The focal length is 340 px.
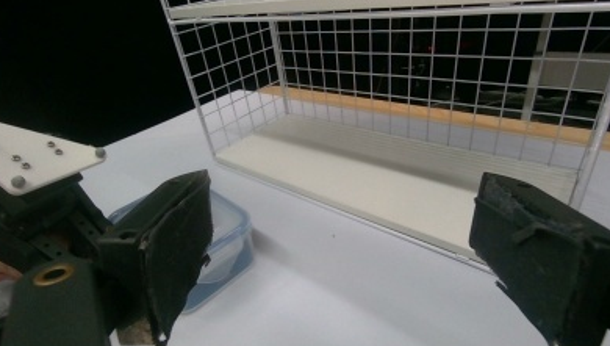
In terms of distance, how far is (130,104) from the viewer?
871mm

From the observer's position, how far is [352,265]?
0.951ft

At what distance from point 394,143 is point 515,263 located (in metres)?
0.364

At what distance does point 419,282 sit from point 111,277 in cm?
24.7

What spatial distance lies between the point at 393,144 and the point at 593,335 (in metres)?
0.375

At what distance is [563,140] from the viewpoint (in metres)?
0.399

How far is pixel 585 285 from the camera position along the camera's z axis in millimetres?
60

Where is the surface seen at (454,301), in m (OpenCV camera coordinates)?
(0.109, 0.094, 0.246)

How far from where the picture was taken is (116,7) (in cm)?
80.1

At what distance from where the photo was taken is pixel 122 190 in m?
0.455

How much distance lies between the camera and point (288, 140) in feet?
1.582

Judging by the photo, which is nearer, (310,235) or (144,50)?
(310,235)

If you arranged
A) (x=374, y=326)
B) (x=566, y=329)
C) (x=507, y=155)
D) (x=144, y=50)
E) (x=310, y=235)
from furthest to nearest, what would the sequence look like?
(x=144, y=50), (x=507, y=155), (x=310, y=235), (x=374, y=326), (x=566, y=329)

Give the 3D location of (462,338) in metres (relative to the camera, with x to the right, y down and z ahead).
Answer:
(0.104, 0.110, 0.222)

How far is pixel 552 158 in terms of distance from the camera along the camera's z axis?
0.370 meters

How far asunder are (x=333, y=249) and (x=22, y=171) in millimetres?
233

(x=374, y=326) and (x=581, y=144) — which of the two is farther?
(x=581, y=144)
